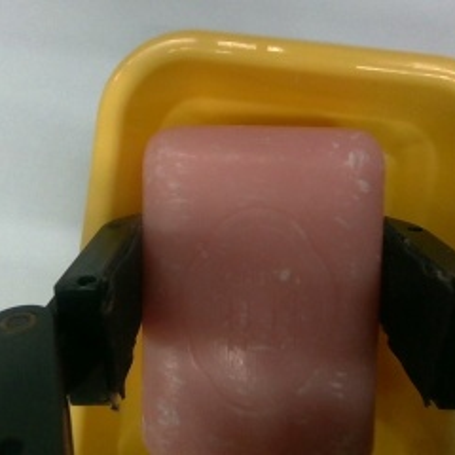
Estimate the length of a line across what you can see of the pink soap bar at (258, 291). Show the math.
Real span: about 4.4 cm
Endpoints: (145, 291), (378, 291)
Apparent span = 378 - 145 = 233 px
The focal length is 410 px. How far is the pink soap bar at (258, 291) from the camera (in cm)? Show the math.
Distance = focal length * real span / apparent span = 410 * 4.4 / 233 = 7.7 cm
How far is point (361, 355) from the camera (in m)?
0.07
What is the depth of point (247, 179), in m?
0.07
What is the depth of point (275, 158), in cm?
7.4
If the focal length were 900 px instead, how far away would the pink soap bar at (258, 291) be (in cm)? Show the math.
Distance = focal length * real span / apparent span = 900 * 4.4 / 233 = 17.0 cm
